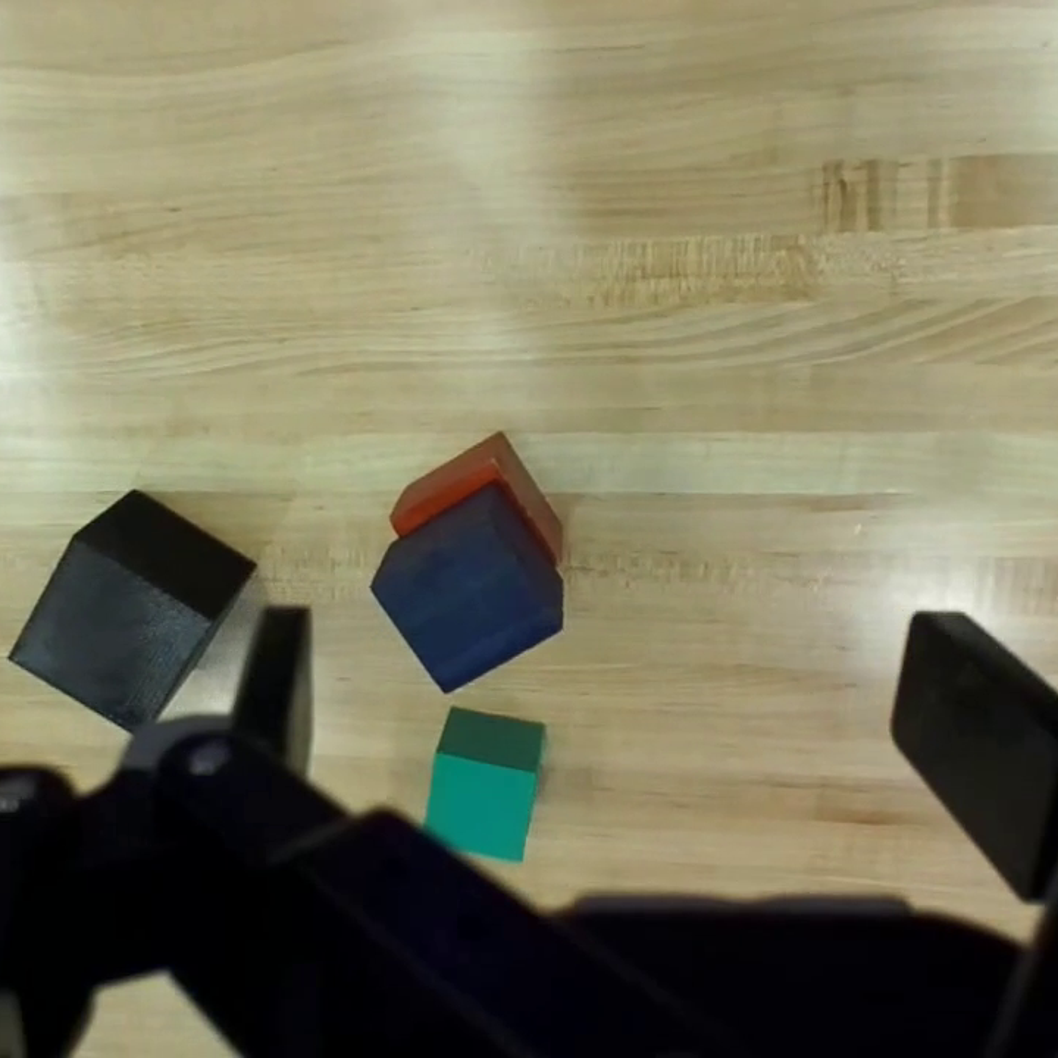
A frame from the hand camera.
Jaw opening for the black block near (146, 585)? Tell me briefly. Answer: Roughly 6.6 cm.
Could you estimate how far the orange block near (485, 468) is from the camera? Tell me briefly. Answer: Maybe 41.7 cm.
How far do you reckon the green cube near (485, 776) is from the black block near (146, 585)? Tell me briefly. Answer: Looks like 16.3 cm.
